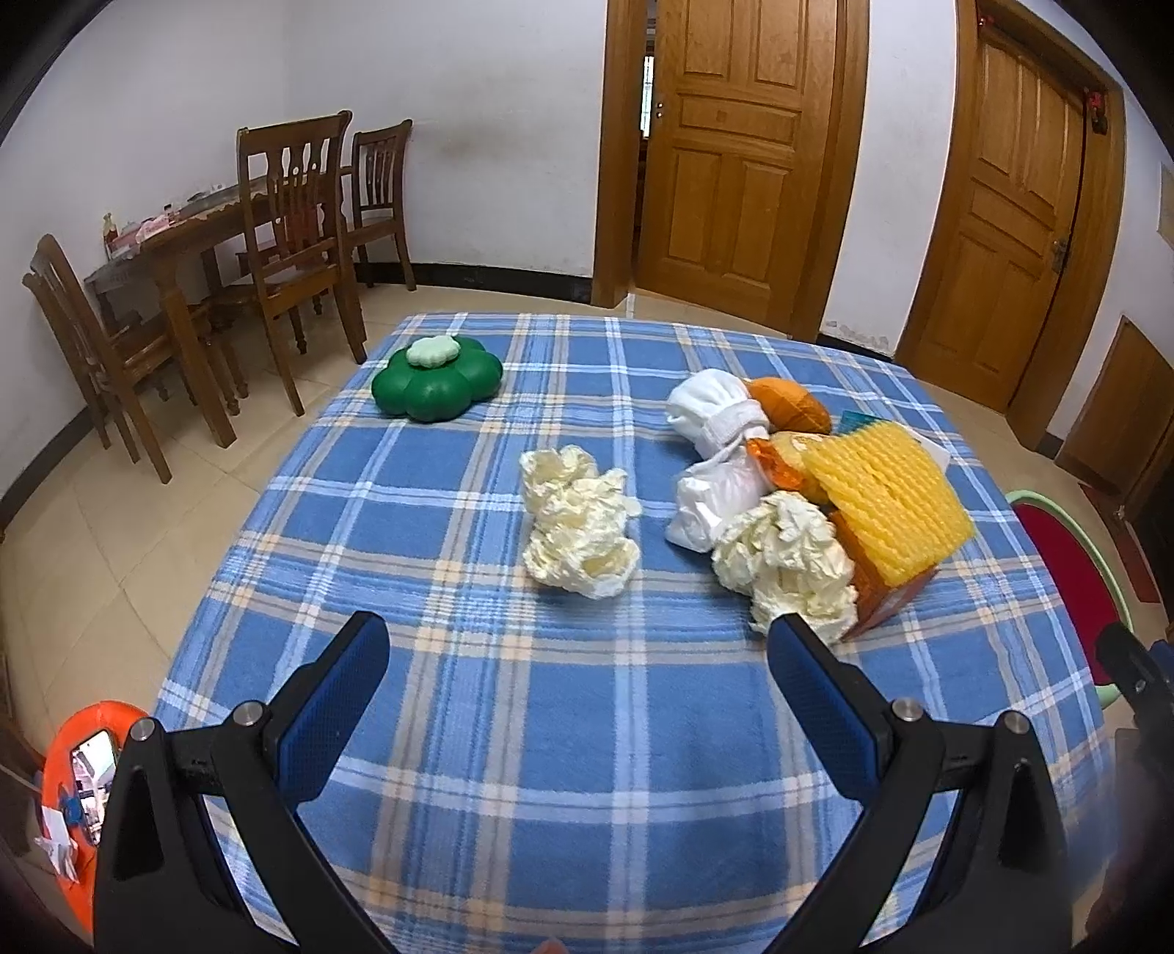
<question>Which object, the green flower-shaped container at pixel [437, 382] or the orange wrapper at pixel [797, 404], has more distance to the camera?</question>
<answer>the green flower-shaped container</answer>
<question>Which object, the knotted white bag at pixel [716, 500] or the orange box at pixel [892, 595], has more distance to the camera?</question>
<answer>the knotted white bag</answer>
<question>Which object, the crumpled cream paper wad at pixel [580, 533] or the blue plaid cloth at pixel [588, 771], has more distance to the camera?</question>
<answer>the crumpled cream paper wad</answer>
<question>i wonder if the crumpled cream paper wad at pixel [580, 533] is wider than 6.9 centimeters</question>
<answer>no</answer>
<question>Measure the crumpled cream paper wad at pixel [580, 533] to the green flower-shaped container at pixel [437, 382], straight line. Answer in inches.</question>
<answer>roughly 6.5 inches</answer>
